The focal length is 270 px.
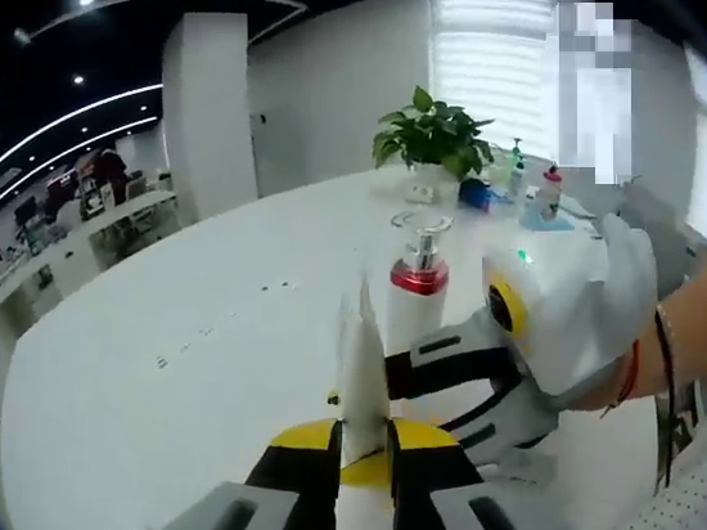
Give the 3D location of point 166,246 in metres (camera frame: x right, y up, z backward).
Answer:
(-0.533, 0.069, -0.646)

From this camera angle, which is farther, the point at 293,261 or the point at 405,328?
the point at 293,261

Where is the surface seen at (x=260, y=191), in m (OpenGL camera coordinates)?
(-1.256, 1.022, -3.459)

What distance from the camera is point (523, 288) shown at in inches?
3.34

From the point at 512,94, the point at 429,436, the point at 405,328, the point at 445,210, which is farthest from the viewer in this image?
the point at 512,94

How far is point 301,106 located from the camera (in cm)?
260.3

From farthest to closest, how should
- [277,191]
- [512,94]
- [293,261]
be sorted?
[277,191]
[512,94]
[293,261]

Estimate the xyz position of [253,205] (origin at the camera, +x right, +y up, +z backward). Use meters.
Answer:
(-0.352, 0.218, -0.909)

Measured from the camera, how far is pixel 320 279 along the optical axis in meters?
0.436

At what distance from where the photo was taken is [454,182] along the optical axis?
75.8cm

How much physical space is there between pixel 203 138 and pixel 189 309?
94.58 inches

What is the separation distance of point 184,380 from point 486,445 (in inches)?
12.27

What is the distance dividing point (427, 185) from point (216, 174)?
228.4cm

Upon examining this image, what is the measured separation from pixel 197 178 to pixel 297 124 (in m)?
1.242

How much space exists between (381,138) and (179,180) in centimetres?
238.2

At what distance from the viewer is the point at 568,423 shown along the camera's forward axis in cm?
17.4

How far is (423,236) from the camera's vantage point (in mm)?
180

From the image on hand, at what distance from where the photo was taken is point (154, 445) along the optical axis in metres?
0.173

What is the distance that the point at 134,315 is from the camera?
1.203ft

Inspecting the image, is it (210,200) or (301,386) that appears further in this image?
(210,200)

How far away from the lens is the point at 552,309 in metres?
0.076

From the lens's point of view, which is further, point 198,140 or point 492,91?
point 198,140

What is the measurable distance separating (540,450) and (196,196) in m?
2.787
